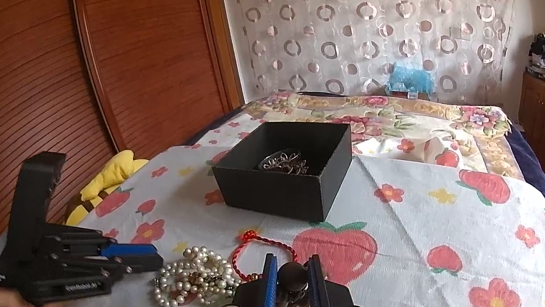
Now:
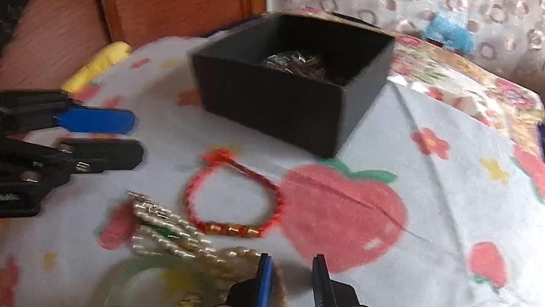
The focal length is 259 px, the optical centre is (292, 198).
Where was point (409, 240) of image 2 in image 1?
[381, 259]
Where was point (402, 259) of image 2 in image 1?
[378, 271]
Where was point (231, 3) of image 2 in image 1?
[211, 100]
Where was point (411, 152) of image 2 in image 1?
[375, 204]
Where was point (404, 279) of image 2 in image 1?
[382, 281]
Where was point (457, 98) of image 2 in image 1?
[426, 141]
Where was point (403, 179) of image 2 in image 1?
[371, 223]
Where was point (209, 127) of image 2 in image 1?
[235, 218]
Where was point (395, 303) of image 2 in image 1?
[378, 297]
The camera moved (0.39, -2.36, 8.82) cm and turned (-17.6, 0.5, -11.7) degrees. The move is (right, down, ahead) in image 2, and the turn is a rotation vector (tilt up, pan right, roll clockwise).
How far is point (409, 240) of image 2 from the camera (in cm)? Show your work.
In image 1: (381, 259)
Lens distortion: too large to triangulate
Depth by eye ≈ 13.8 cm
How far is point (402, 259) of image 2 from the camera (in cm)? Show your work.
In image 1: (378, 271)
Lens distortion: too large to triangulate
Depth by eye ≈ 13.1 cm
